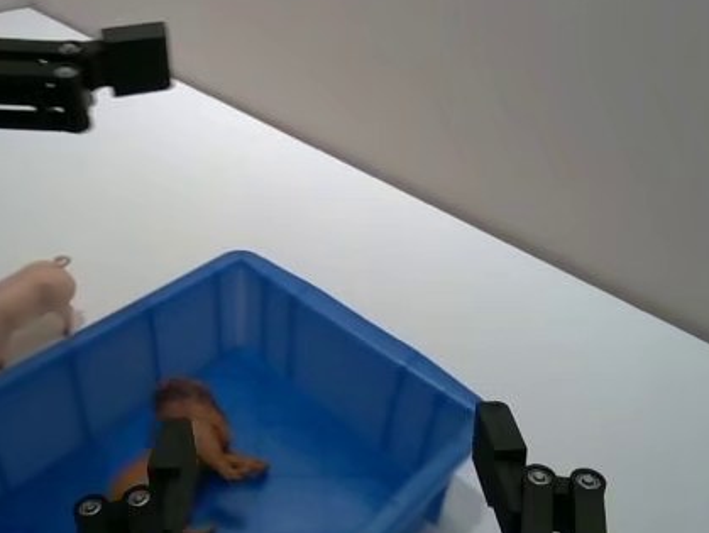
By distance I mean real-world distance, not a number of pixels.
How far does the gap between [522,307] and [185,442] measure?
361 millimetres

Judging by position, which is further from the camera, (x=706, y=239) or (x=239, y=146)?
(x=239, y=146)

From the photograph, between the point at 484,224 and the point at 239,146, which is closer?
the point at 484,224

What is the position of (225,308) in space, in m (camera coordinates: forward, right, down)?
(0.394, -0.077, 0.025)

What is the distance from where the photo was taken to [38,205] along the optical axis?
0.53m

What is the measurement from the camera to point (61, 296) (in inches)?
15.57

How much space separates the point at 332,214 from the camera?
559 mm

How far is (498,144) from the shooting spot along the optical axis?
0.53 m

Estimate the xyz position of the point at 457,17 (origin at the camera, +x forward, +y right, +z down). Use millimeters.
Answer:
(504, 77, -188)

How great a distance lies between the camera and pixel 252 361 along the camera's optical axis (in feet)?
1.35

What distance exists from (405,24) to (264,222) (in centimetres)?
19.5

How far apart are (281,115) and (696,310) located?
408 millimetres

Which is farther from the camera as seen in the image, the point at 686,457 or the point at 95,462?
the point at 686,457

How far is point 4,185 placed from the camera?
0.55 meters

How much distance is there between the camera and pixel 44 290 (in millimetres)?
387

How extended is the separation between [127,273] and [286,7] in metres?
0.29

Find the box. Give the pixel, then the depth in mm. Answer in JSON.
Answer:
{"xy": [302, 437], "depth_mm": 372}

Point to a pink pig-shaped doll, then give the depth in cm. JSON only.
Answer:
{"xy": [2, 310], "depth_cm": 37.2}

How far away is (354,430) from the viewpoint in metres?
0.38
